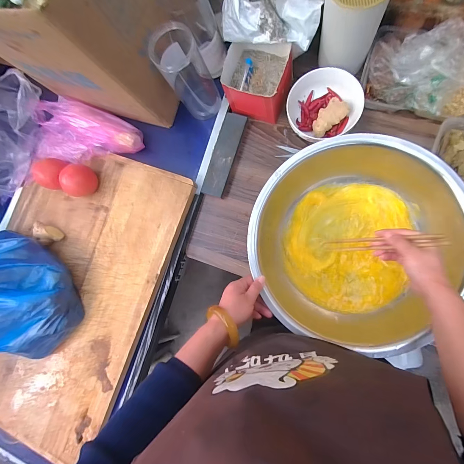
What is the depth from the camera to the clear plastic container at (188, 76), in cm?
54.5
